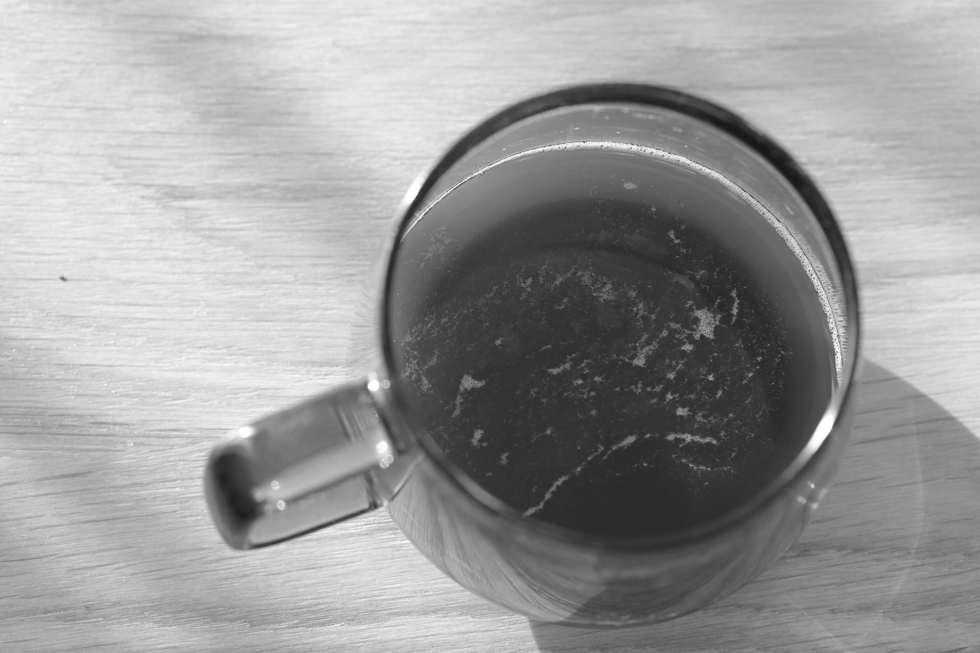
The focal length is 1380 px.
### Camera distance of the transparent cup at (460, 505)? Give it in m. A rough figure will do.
0.23 metres

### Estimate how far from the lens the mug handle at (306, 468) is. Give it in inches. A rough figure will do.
9 inches

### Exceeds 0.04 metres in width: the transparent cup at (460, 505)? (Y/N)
Y

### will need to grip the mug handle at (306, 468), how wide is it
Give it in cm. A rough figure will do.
2 centimetres

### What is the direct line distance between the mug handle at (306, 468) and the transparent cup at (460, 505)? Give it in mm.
27 millimetres

